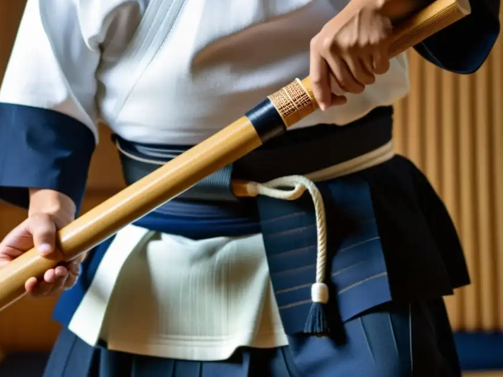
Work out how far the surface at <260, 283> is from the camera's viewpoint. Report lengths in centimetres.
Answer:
Maybe 131.1 cm.
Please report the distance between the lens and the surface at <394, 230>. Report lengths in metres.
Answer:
Close to 1.298 m.
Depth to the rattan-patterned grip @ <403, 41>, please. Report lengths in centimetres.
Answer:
114.6 cm.
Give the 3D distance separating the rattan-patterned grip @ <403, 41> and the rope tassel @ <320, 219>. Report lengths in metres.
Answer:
Looks like 0.260 m.
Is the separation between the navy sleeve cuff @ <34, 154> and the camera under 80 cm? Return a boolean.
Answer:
false
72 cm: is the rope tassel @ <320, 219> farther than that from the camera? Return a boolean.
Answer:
true
